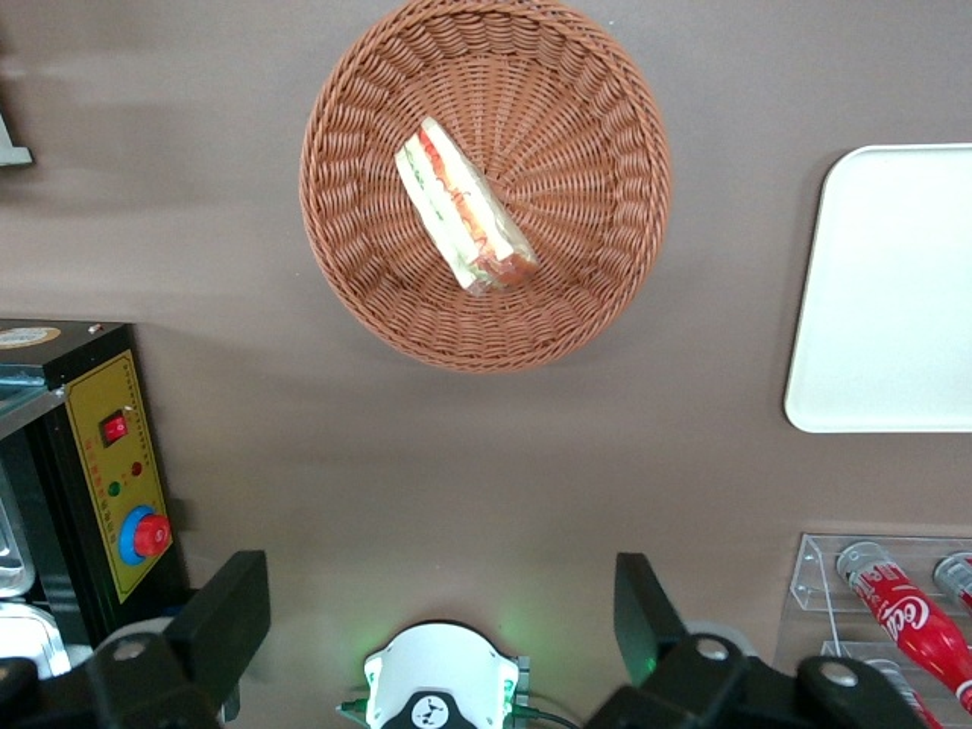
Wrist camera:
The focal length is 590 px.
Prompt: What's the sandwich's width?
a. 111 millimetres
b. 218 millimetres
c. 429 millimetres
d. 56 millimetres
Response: d.

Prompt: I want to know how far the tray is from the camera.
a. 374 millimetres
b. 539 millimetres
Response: b.

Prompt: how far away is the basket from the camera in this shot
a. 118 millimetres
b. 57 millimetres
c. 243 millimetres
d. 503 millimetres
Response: d.

